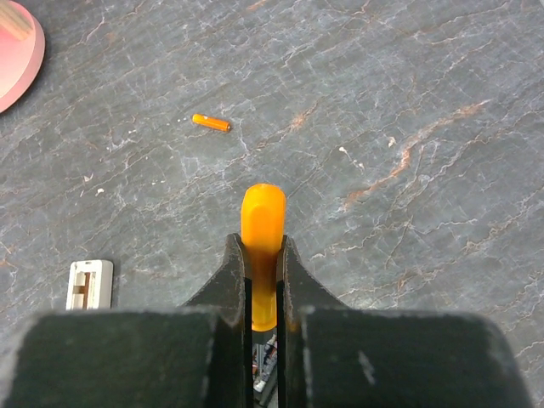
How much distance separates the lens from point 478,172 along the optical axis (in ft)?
0.99

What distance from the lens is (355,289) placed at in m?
0.29

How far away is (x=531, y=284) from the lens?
0.890ft

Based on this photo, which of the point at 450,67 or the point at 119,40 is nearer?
the point at 450,67

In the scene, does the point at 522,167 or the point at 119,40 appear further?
the point at 119,40

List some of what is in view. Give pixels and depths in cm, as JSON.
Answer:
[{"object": "orange-handled screwdriver", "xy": [264, 208], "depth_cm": 11.6}, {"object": "small white cover", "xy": [89, 285], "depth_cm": 32.5}]

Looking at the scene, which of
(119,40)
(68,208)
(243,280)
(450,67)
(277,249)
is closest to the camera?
(243,280)

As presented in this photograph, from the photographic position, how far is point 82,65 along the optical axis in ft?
1.39

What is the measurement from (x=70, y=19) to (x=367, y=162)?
0.44 metres

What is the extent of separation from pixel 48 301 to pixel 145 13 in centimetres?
36.7

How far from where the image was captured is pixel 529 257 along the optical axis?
0.28 m

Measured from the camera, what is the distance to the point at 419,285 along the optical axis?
0.937 ft

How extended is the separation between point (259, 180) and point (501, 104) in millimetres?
244

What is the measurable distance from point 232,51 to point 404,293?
31.9 cm

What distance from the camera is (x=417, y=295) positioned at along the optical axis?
0.28 m

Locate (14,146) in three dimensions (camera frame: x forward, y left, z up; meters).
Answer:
(0.407, 0.317, 0.072)

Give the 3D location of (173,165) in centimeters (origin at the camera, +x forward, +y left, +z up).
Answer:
(36.0, 10.5, 4.2)

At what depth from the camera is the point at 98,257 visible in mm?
346
